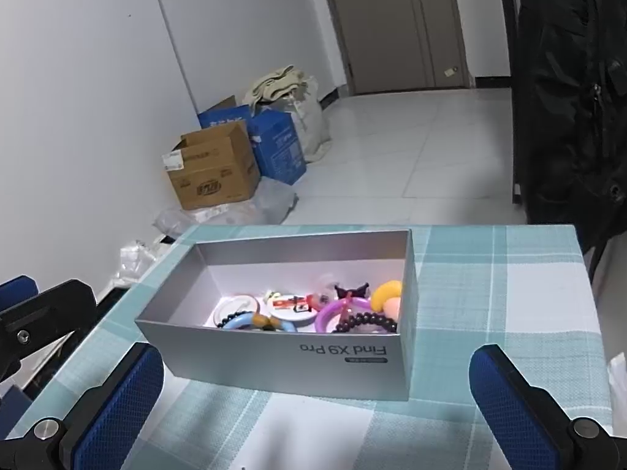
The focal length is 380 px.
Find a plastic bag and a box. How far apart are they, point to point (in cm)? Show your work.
Plastic bag: at (272, 201), depth ≈ 124.2 cm
Box: at (309, 364), depth ≈ 20.7 cm
Difference across the image ≈ 24.2 cm
Depth difference = 124.2 − 20.7 = 103.5 cm
Straight-line distance = √(difference across the image² + depth difference²) = √(24.2² + 103.5²) = 106.3 cm
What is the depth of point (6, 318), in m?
0.10
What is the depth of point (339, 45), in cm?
231.7
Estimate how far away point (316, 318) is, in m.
0.27
